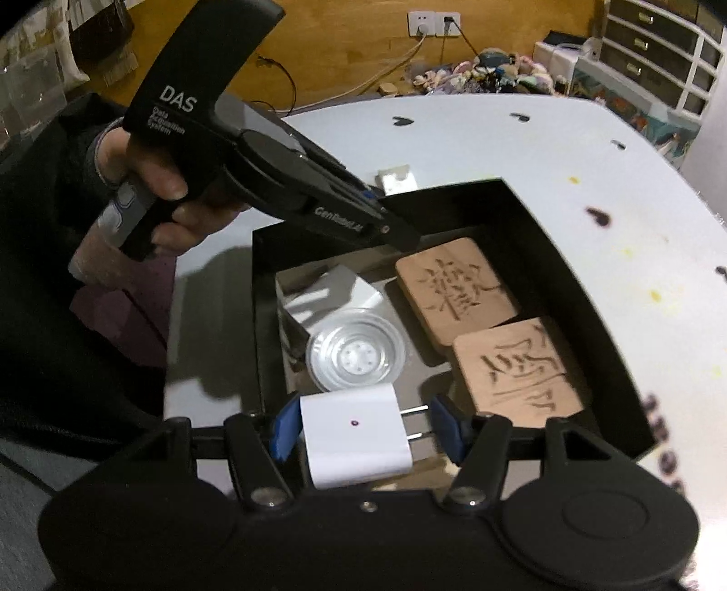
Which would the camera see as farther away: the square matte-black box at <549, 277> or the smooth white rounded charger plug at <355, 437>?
the square matte-black box

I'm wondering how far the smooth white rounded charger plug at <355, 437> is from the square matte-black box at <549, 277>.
roughly 15.1 cm

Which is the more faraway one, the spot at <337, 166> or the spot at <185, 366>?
the spot at <185, 366>

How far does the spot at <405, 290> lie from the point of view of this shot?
roughly 22.8 cm

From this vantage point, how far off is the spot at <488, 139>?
roughly 35.7 cm

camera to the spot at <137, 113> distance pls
roughly 9.0 cm

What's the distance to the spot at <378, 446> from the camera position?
roughly 11.5 cm

